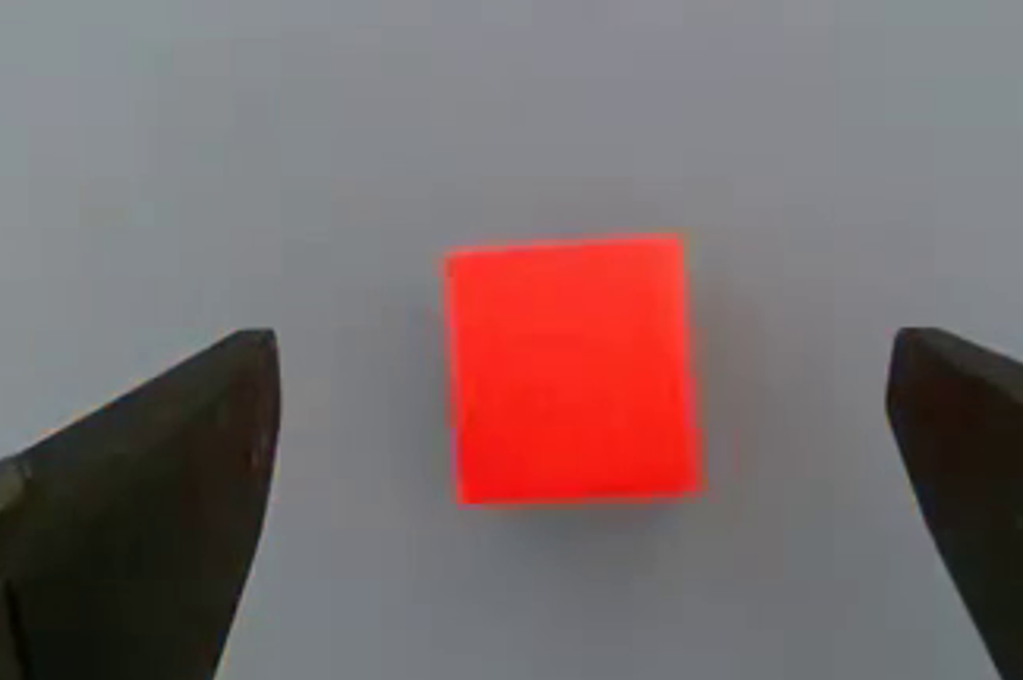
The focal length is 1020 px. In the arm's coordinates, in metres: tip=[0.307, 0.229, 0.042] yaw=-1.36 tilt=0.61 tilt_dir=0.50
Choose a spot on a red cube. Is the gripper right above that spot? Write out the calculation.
Red cube: pixel (568, 366)
Going straight down, the gripper lands at: (599, 372)
Offset right in the picture ≈ -0.003 m
Offset up in the picture ≈ 0.000 m
Picture right, in the arm's axes = (cos(yaw), sin(yaw)) = (cos(-1.36), sin(-1.36)) = (0.209, -0.978)
Picture up, in the arm's axes = (-sin(yaw), cos(yaw)) = (0.978, 0.209)
Move = offset right * picture right + offset up * picture up = -0.003 * (0.209, -0.978) + 0.000 * (0.978, 0.209) = (-0.001, 0.003) m
Target = tip + move = (0.307, 0.229) + (-0.001, 0.003) = (0.306, 0.232) m
Length of the move = sqrt((-0.001)^2 + 0.003^2) = 0.003 m
Lined up (within 0.02 m)? 0.003 < 0.02, so yes
